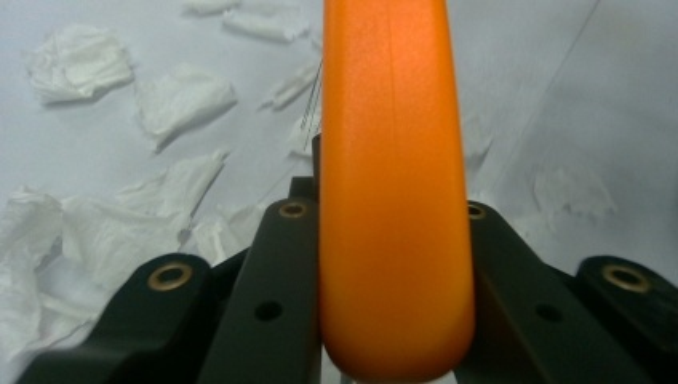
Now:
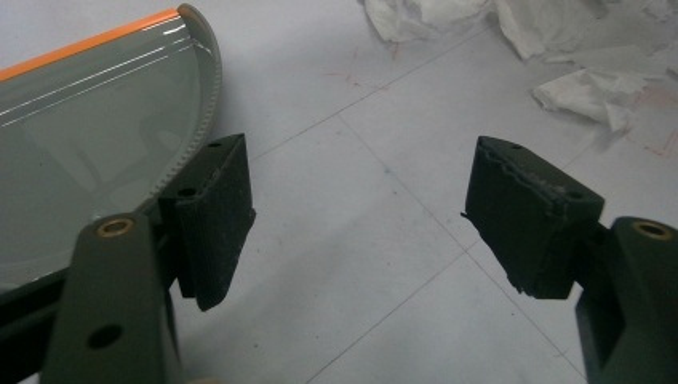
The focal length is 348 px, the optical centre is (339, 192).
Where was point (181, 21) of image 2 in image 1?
out of view
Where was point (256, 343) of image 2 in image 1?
out of view
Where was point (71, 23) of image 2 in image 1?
out of view
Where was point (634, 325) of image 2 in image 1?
on the gripper
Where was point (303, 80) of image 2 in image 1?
out of view
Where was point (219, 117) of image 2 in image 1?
out of view
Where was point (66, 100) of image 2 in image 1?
out of view
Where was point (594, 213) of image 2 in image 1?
on the gripper
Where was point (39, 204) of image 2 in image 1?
out of view
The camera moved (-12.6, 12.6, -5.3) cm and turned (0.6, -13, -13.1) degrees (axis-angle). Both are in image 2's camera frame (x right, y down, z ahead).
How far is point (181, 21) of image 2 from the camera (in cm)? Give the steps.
Same point in image 1: out of view, so can't triangulate
Depth by eye: about 20.6 cm
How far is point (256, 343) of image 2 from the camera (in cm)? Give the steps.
Same point in image 1: out of view, so can't triangulate
Depth by eye: about 13.2 cm
